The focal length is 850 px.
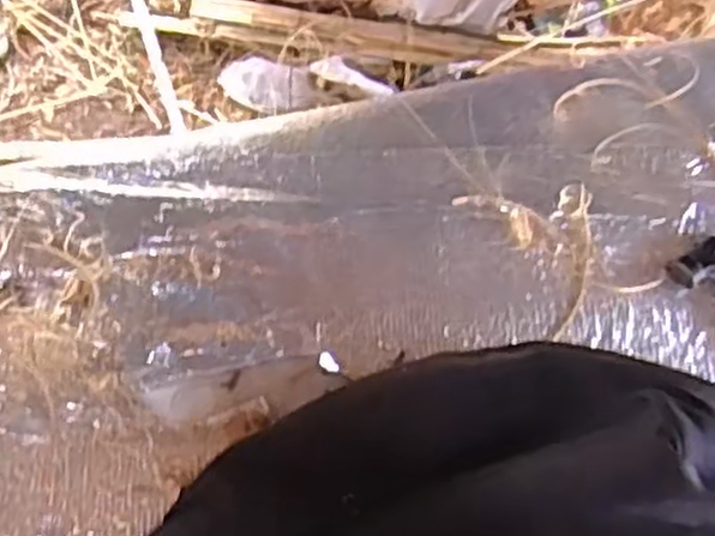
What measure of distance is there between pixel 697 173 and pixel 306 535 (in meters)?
0.366

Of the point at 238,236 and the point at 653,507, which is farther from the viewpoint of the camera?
the point at 238,236

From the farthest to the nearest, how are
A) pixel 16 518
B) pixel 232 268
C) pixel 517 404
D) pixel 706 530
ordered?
pixel 232 268 > pixel 16 518 > pixel 517 404 > pixel 706 530

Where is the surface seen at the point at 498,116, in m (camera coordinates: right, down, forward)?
(0.105, -0.114, 0.642)

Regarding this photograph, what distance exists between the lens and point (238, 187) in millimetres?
592

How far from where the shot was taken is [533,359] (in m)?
0.466

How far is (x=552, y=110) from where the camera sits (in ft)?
2.137

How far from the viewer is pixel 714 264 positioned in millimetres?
590

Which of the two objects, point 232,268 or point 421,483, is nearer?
point 421,483

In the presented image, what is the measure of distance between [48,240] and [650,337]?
40.4 cm

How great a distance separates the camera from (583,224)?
59.4cm

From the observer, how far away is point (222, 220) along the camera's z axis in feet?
1.884

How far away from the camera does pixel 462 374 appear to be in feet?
1.574

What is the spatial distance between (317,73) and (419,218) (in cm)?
71.6

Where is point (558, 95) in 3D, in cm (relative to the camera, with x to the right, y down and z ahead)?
(15.3, -13.4, 65.8)

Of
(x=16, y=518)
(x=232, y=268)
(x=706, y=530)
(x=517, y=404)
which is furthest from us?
(x=232, y=268)

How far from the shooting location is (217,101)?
1.260m

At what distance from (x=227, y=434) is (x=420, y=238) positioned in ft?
0.591

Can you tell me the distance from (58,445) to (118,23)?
0.933 metres

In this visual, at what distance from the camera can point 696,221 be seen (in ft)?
2.015

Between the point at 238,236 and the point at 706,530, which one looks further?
the point at 238,236

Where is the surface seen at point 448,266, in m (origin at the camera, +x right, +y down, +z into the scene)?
(0.059, -0.002, 0.581)

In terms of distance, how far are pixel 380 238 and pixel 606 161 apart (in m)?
0.179
